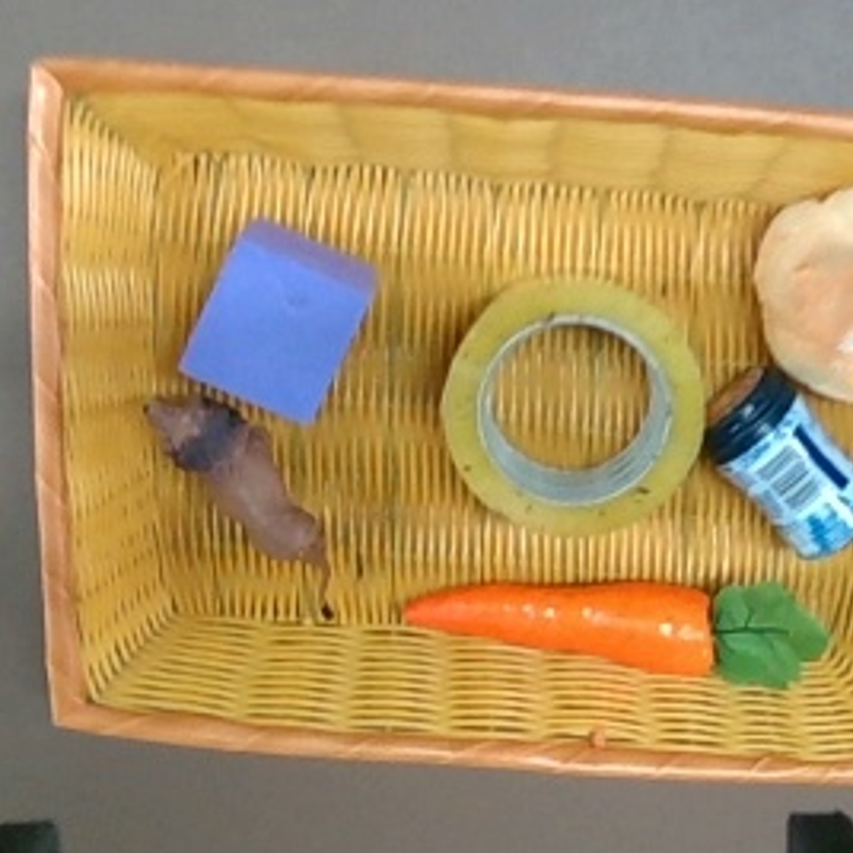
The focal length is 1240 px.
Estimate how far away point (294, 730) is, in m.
0.525
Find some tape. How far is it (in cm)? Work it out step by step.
Pixel: (561, 501)
Edge pixels: (444, 405), (704, 405)
Size in pixels = 704 - 444 = 260 px
True size ~ 11.0 cm
Distance from the camera = focal length * true size / size in pixels = 1240 * 11.0 / 260 = 52.5 cm
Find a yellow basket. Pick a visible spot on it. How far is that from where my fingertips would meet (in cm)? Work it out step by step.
Where the fingertips would meet: pixel (429, 835), depth ~ 16.4 cm
Yellow basket: pixel (189, 638), depth ~ 56.1 cm
Ahead = object depth - fingertip depth = 56.1 - 16.4 = 39.7 cm
Right of the fingertips ~ -13.6 cm
Down from the fingertips ~ 5.5 cm
Straight-line distance = sqrt(ahead**2 + right**2 + down**2) = sqrt(39.7**2 + (-13.6)**2 + 5.5**2) = 42.3 cm
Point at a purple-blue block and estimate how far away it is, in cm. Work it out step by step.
Pixel: (288, 303)
Edge pixels: (245, 398), (313, 244)
Size in pixels = sqrt((313 - 245)**2 + (398 - 244)**2) = 168 px
True size ~ 6.9 cm
Distance from the camera = focal length * true size / size in pixels = 1240 * 6.9 / 168 = 50.9 cm
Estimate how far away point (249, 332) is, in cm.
49.5
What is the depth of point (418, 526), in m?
0.572
